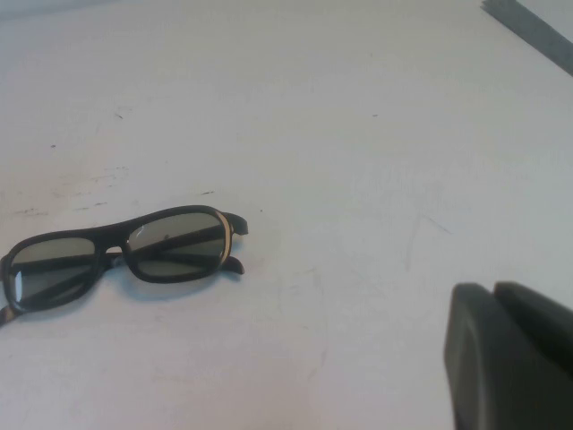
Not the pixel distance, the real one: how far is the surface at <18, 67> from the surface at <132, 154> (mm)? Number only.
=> 244
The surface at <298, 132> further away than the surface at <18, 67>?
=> no
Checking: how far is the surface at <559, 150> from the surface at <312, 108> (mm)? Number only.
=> 185
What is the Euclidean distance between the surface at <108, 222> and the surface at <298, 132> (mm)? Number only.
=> 159
